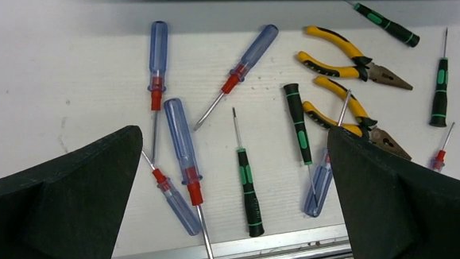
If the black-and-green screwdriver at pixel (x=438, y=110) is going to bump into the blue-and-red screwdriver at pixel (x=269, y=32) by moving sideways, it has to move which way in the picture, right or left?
Left
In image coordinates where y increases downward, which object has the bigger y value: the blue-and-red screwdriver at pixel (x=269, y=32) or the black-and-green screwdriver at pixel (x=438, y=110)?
The black-and-green screwdriver
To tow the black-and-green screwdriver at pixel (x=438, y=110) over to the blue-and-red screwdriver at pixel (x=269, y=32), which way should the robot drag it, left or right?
Left
